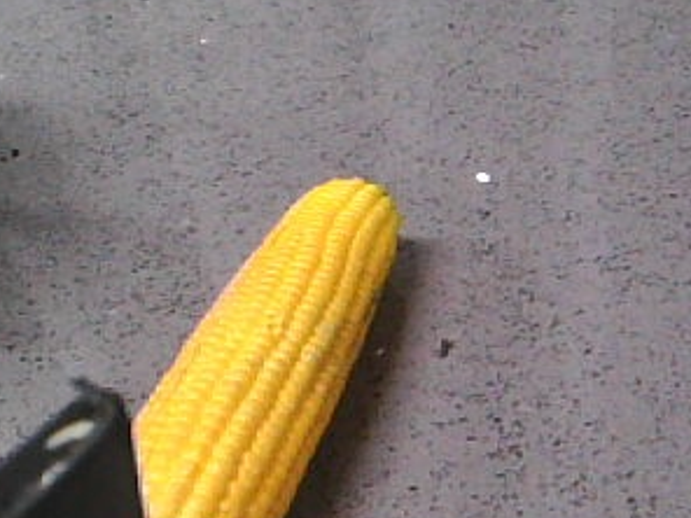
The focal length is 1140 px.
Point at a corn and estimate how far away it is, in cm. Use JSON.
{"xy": [232, 421], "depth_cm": 31.5}
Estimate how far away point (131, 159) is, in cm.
49.2
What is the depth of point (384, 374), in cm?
38.5
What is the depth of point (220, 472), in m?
0.303
